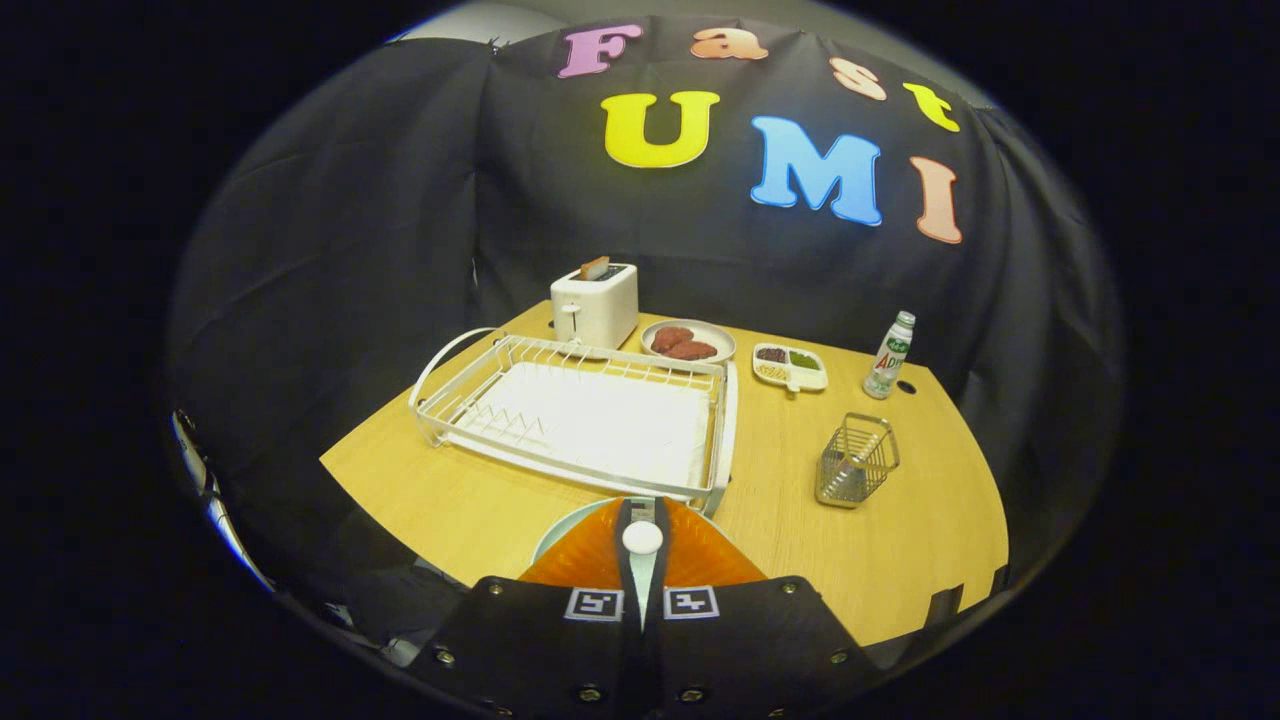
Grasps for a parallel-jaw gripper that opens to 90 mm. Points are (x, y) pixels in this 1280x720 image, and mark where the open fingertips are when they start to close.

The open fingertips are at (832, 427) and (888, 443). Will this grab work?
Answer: Yes

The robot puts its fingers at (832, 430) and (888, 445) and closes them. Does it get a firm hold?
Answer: Yes

